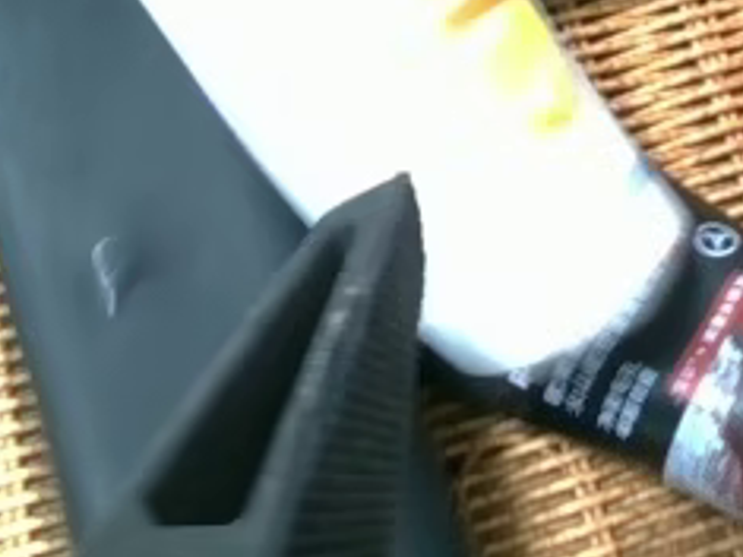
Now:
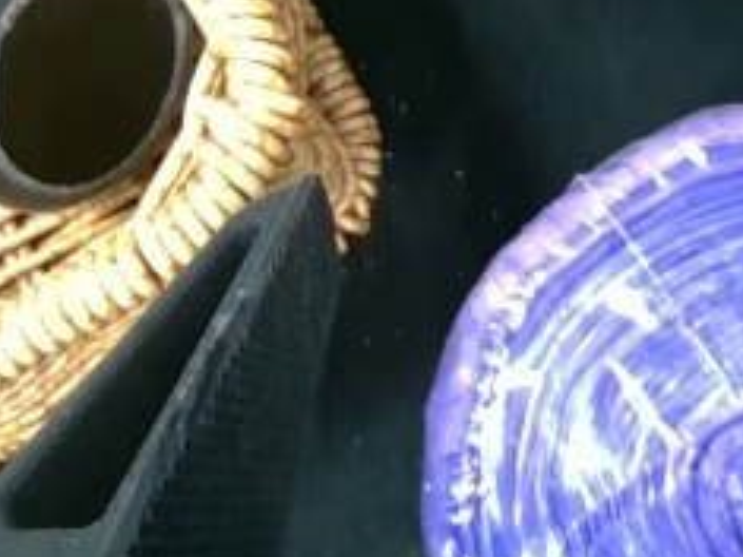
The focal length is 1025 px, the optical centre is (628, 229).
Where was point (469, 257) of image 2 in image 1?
out of view
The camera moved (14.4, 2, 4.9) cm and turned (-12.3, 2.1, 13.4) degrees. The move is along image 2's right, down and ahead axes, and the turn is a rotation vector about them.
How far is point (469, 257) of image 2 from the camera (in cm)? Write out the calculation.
Same point in image 1: out of view, so can't triangulate
Estimated depth ~ 19.6 cm
